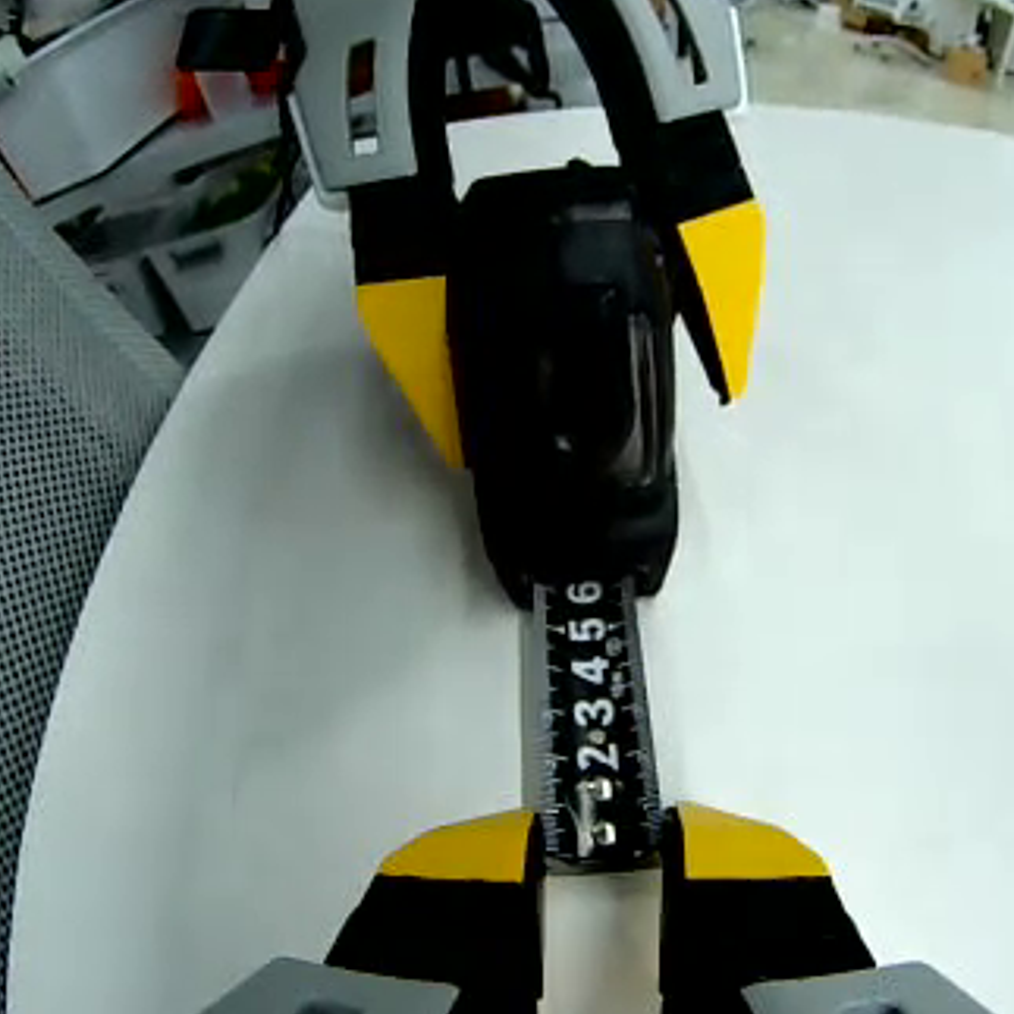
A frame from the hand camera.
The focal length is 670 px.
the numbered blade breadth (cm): 2
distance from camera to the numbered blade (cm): 12
